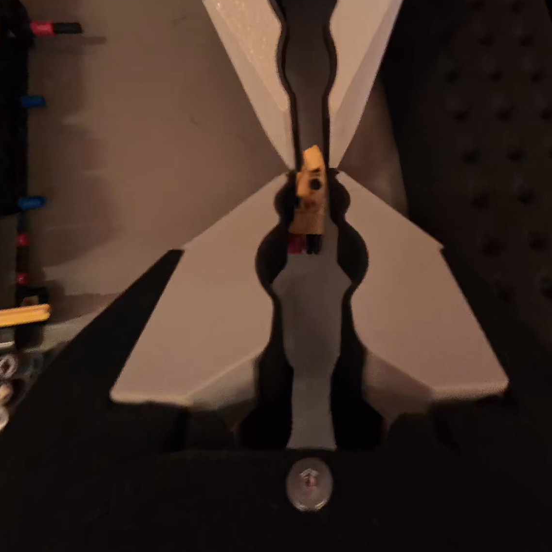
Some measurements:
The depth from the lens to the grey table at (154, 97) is 18.7 cm.
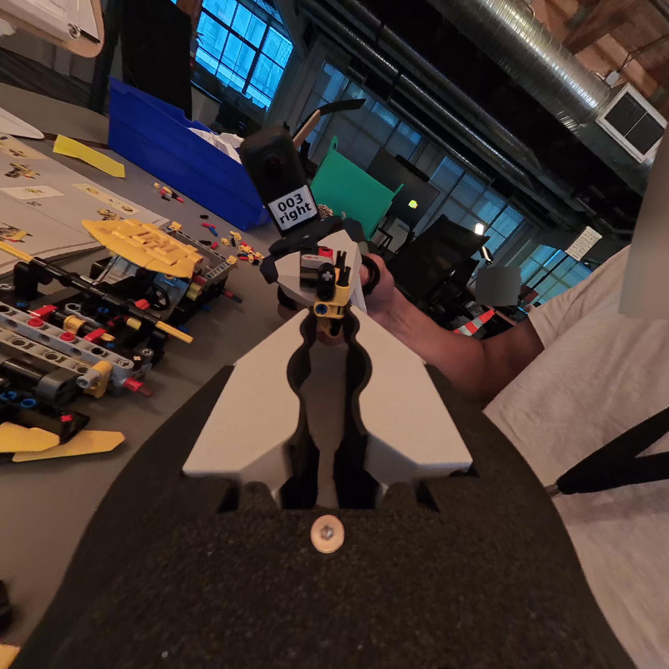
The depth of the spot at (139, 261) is 18.4 cm.
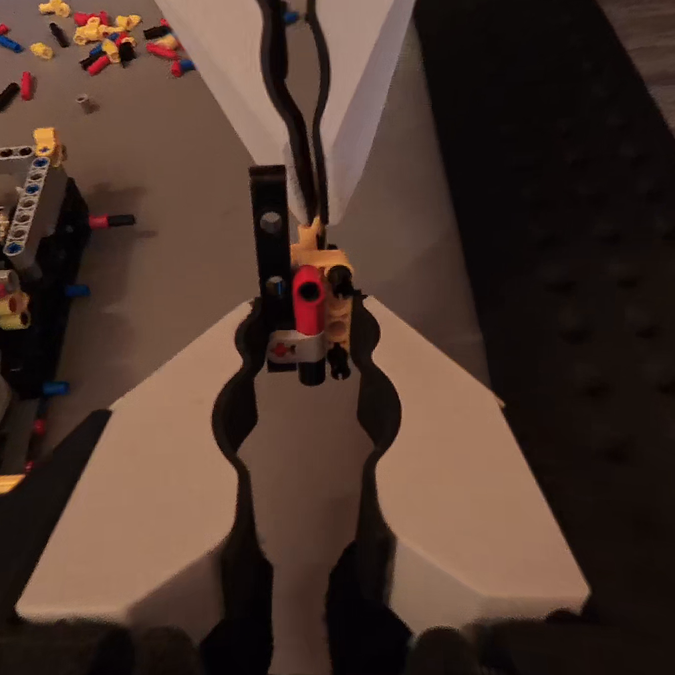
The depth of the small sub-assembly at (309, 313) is 12.9 cm.
